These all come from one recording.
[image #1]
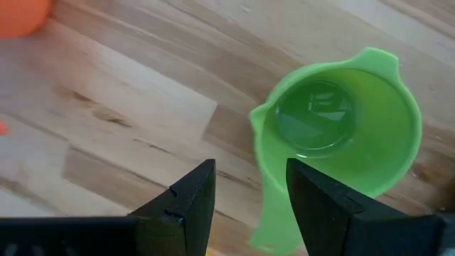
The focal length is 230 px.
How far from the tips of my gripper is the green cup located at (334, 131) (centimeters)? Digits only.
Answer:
8.5
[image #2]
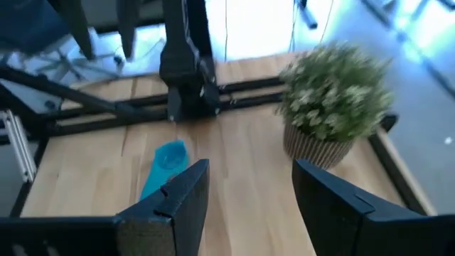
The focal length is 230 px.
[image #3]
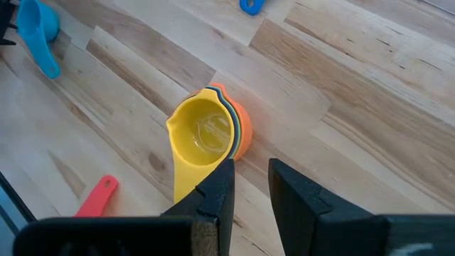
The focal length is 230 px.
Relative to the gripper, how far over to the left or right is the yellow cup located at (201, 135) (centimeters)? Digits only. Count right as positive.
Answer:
-4.7
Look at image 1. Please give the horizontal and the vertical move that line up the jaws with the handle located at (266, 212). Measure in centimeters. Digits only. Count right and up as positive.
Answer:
1.1, -4.2
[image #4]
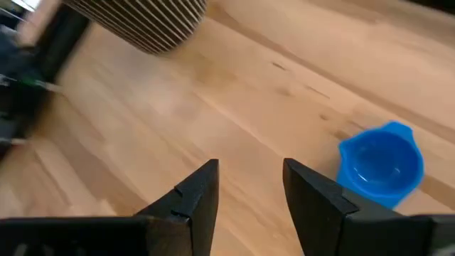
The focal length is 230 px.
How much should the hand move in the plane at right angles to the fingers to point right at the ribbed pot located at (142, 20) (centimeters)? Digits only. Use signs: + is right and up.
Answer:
-10.6, 7.7
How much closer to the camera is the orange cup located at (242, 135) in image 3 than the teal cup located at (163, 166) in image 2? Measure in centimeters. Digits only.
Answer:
23.4
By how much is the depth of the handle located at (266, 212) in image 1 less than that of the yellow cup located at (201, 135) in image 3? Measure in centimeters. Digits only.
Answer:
13.4
